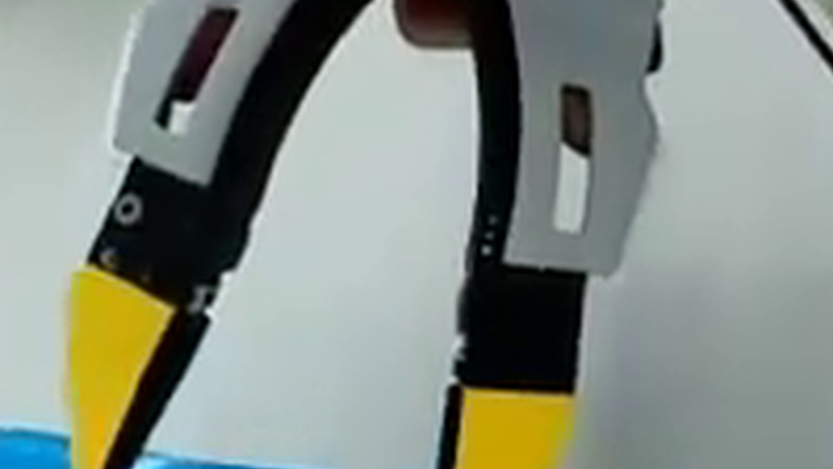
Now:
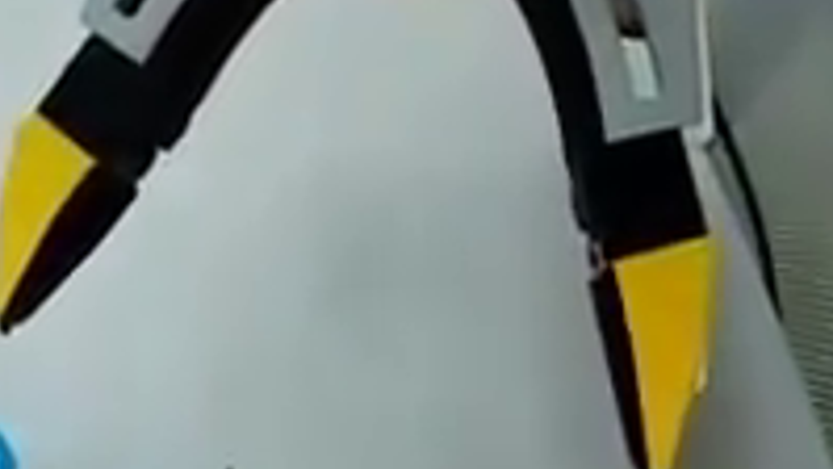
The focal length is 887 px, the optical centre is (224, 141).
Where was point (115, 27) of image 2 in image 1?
moved
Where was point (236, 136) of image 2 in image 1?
hidden
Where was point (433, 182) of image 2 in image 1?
[739, 258]
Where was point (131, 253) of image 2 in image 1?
hidden
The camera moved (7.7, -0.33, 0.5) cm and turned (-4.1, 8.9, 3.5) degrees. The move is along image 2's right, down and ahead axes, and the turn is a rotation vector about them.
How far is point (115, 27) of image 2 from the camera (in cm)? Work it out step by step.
Match in image 1: it moved, so can't triangulate
Depth by eye ≈ 19.6 cm
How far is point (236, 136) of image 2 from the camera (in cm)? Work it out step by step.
Match in image 1: hidden, so can't triangulate
Depth by eye ≈ 36.3 cm
